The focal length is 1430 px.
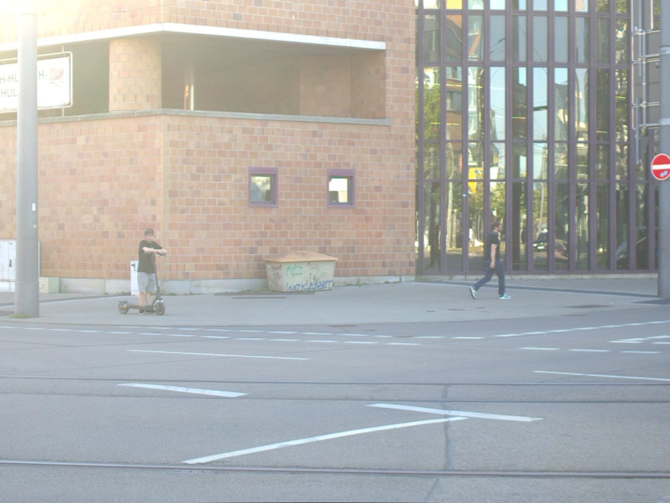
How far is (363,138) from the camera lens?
37.9 meters

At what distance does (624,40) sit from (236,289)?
44.3ft

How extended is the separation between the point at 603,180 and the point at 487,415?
29530 millimetres

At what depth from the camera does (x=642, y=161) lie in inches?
1602

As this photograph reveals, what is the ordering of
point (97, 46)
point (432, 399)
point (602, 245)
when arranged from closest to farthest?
1. point (432, 399)
2. point (97, 46)
3. point (602, 245)

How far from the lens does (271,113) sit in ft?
119

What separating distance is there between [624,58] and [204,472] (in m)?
33.4

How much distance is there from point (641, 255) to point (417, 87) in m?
8.07

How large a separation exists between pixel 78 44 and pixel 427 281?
11081 millimetres

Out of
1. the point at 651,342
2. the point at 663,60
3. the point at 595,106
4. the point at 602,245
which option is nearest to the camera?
the point at 651,342

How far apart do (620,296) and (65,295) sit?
519 inches

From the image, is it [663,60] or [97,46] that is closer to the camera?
[663,60]

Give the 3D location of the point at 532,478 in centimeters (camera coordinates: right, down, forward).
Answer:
(122, 139, 888)

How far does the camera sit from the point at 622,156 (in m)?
40.4

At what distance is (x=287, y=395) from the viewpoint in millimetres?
13149

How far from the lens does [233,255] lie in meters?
35.7

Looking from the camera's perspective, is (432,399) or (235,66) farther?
(235,66)

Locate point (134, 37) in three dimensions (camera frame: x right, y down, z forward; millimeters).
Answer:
(-5053, -5341, 36039)

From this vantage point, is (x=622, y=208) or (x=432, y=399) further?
(x=622, y=208)

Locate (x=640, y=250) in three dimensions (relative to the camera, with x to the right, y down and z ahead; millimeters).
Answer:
(8647, -33, 40749)

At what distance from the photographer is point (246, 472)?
8965 millimetres

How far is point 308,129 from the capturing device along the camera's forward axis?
37.0 m

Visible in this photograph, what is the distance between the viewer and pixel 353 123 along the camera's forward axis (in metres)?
37.7
